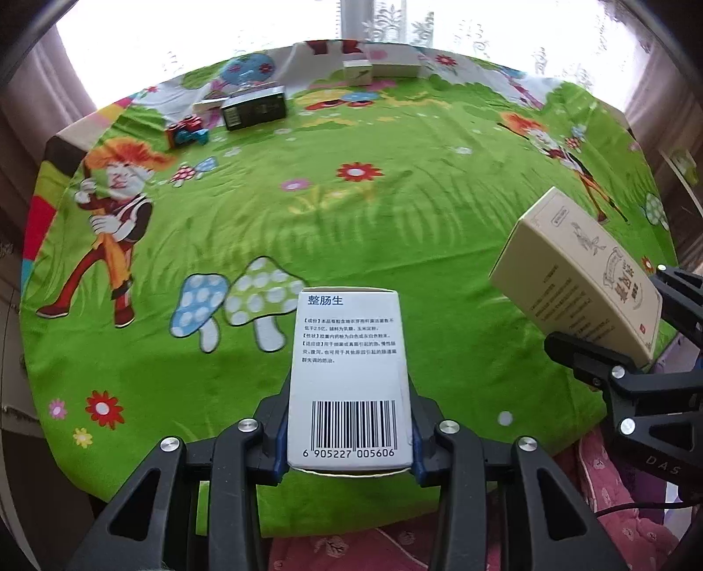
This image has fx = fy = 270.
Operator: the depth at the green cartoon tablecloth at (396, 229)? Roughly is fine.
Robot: 8 in
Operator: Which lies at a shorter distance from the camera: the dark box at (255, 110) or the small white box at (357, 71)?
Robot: the dark box
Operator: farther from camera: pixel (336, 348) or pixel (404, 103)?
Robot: pixel (404, 103)
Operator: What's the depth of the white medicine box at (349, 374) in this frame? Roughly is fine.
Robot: 3 in
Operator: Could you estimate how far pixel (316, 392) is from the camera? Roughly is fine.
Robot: 3 in
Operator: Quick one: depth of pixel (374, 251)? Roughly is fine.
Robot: 7 in
